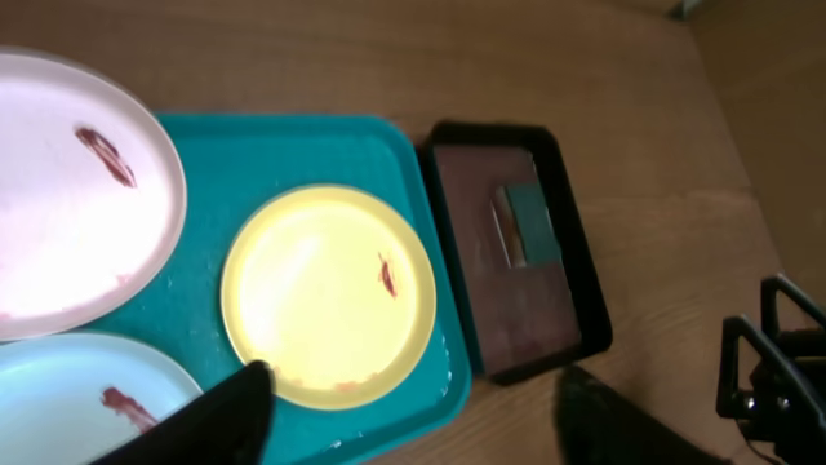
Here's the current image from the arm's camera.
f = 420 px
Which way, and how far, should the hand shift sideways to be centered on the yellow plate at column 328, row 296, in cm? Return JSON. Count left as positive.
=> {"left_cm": 7.6}
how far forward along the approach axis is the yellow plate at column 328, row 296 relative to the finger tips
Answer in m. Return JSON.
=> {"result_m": 0.235}
